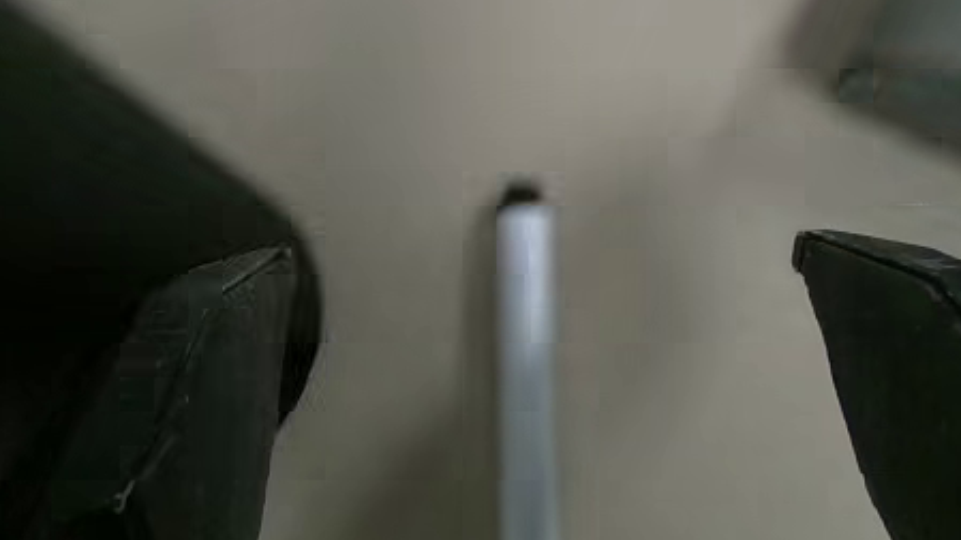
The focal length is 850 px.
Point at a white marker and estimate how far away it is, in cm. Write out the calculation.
Position in the image: (523, 408)
Edges: (497, 401), (555, 400)
Apparent span = √((555 − 497)² + (401 − 400)²) = 58 px
Real span ≈ 1.0 cm
Distance = focal length × real span ÷ apparent span = 850 × 1.0 ÷ 58 = 14.7 cm
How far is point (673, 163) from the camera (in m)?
0.154
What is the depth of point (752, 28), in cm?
15.7
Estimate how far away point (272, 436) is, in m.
0.095
